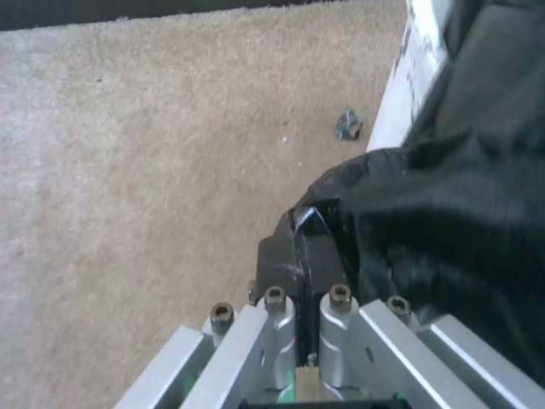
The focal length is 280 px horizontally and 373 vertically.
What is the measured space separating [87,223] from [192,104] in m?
0.21

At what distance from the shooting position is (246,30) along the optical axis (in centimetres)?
50.7

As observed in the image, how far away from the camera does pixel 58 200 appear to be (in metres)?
0.41

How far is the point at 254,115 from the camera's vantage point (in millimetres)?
451

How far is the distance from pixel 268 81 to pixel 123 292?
33.0 centimetres

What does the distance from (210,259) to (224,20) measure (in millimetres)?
346

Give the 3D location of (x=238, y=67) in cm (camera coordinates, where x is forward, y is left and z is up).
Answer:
(48.3, 5.9, 18.3)

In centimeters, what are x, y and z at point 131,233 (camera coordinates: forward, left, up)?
(39.6, 20.1, -2.8)

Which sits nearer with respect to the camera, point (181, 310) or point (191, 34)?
point (181, 310)

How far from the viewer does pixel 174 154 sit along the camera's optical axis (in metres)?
0.43

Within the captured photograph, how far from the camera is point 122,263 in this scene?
1.258ft

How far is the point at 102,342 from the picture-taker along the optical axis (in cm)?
35.2

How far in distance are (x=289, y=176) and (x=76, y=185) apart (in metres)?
0.32

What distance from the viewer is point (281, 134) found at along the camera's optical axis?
43.8 centimetres

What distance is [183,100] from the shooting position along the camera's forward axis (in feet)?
1.52

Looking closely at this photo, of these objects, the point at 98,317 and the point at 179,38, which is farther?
the point at 179,38

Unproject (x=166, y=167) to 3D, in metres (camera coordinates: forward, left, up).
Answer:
(0.427, 0.164, 0.046)

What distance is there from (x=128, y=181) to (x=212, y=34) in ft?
0.82

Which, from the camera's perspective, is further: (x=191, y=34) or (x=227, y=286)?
(x=191, y=34)

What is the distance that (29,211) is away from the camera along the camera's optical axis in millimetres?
400

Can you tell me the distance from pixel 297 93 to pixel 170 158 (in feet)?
0.72
